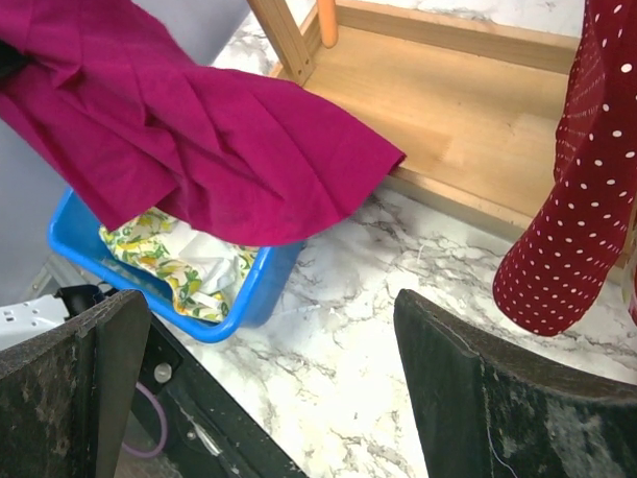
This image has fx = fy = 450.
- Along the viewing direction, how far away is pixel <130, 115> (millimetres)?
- approx. 463 mm
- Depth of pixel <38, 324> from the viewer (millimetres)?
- approx. 523 mm
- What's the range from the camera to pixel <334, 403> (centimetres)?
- approx. 55.9 cm
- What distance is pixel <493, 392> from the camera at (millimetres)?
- approx. 80 mm
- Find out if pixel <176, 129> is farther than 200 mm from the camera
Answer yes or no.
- yes
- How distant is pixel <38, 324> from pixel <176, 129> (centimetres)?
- approx. 29.4 cm
